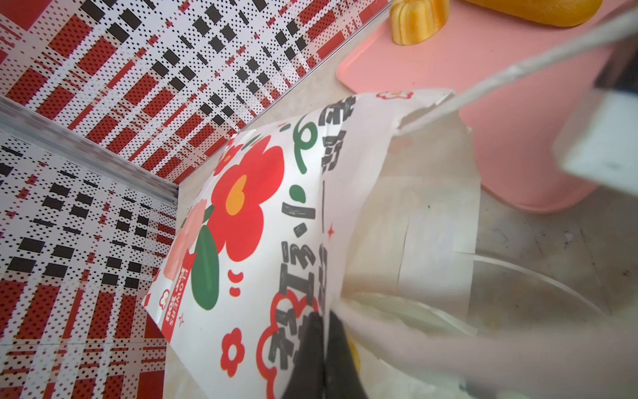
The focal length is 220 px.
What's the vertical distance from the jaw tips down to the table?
Approximately 151 millimetres.
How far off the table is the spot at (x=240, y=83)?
Approximately 54 millimetres.
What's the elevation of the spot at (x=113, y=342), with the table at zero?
Approximately 38 millimetres.
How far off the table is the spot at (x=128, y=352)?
Approximately 15 millimetres.
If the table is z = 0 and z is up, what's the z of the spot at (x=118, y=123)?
Approximately 153 millimetres.
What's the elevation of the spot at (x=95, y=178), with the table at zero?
Approximately 127 millimetres.
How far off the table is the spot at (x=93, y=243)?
Approximately 98 millimetres.
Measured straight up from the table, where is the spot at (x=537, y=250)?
Approximately 0 millimetres.
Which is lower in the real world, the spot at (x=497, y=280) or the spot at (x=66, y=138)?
The spot at (x=497, y=280).
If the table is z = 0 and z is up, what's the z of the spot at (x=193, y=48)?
Approximately 152 millimetres.
